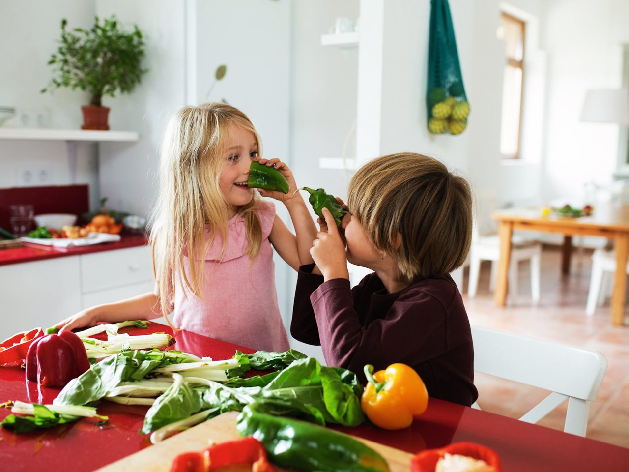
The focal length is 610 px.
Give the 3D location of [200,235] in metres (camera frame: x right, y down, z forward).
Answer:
(-0.29, 0.00, 1.58)

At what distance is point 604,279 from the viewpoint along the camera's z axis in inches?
186

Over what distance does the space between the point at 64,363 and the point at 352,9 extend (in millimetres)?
2277

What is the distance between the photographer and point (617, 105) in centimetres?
551

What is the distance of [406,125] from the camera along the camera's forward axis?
7.90 feet

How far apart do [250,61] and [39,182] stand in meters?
1.19

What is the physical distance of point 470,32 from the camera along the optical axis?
2734 millimetres

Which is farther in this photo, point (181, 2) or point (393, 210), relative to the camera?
point (181, 2)

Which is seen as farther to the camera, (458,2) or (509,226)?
(509,226)

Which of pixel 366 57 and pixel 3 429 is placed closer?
pixel 3 429

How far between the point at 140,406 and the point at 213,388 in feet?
0.43

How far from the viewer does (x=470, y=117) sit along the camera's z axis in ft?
19.0

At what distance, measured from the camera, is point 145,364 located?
1040mm

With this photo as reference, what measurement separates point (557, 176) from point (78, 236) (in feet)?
20.7

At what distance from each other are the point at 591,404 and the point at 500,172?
13.3ft

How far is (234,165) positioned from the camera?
158cm

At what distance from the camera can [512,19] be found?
23.1ft

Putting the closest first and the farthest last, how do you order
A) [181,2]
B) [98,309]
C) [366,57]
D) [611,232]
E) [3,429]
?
[3,429]
[98,309]
[366,57]
[181,2]
[611,232]

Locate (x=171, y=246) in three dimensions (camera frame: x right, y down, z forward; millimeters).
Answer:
(-365, 26, 1572)

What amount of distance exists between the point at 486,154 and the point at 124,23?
4.24m

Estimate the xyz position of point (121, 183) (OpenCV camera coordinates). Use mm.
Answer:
(-975, -264, 3114)

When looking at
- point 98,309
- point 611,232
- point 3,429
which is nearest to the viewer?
point 3,429

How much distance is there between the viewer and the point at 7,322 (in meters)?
2.35
